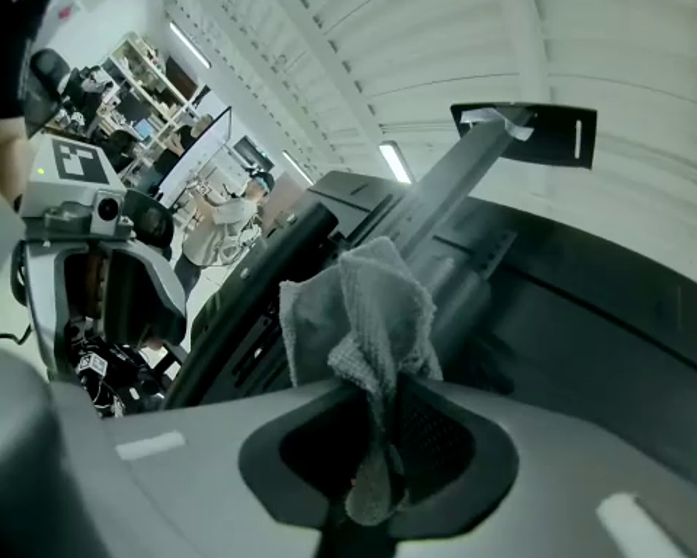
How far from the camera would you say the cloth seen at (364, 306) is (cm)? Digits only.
9.6

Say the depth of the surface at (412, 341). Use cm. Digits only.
10.1

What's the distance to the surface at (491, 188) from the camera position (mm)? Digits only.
1587

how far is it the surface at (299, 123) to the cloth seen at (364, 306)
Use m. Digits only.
3.941

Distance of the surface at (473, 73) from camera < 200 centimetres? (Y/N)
Y

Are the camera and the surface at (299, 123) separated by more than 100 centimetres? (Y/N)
Y

